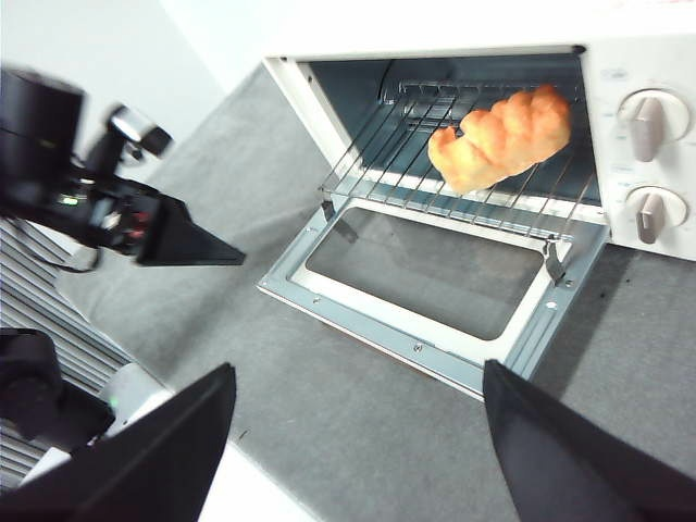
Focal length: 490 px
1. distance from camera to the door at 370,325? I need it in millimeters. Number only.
427
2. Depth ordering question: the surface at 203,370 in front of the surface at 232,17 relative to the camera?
yes
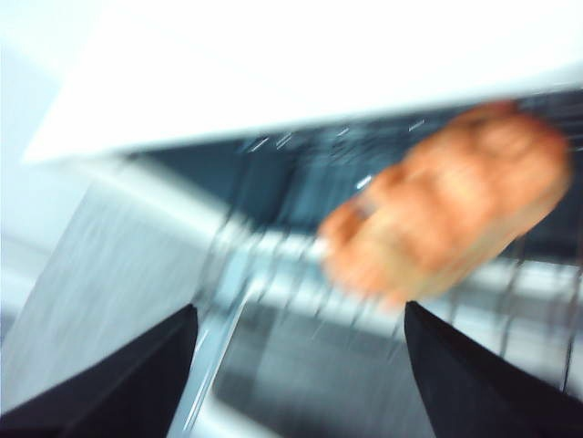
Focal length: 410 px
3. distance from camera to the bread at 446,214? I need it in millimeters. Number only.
154
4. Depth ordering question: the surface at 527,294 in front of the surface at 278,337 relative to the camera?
yes
